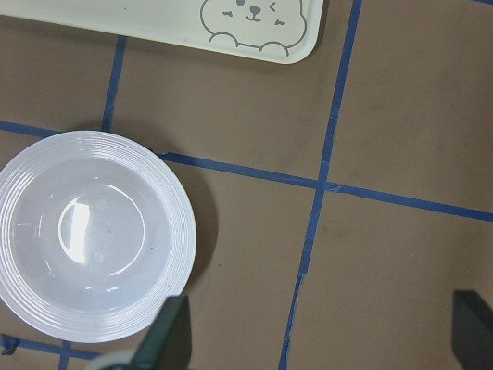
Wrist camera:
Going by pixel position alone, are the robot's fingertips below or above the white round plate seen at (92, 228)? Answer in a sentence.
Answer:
In the photo, the robot's fingertips are below the white round plate seen at (92, 228).
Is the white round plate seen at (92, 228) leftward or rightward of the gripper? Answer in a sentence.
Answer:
From the hand's current position, the white round plate seen at (92, 228) is to the left.
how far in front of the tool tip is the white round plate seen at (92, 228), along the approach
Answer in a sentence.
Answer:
In the pointing direction, the distance still to close between the jaws and the white round plate seen at (92, 228) is 310 millimetres.
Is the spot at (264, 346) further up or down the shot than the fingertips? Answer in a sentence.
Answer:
The spot at (264, 346) is further down in the shot.
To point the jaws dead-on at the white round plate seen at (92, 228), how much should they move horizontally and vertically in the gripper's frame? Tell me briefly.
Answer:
You'd move 228 millimetres to the left and 60 millimetres down.
